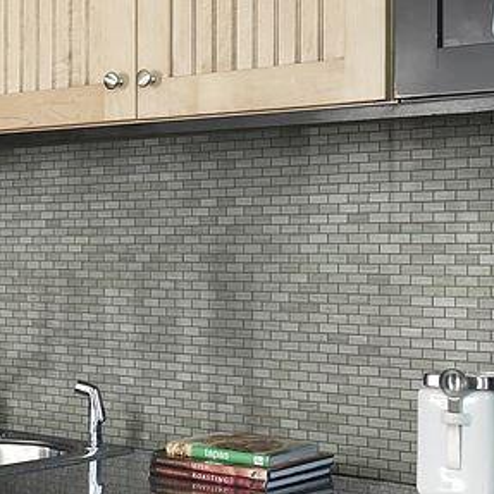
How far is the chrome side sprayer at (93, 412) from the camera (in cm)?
255.3
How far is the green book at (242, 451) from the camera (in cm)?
222.5
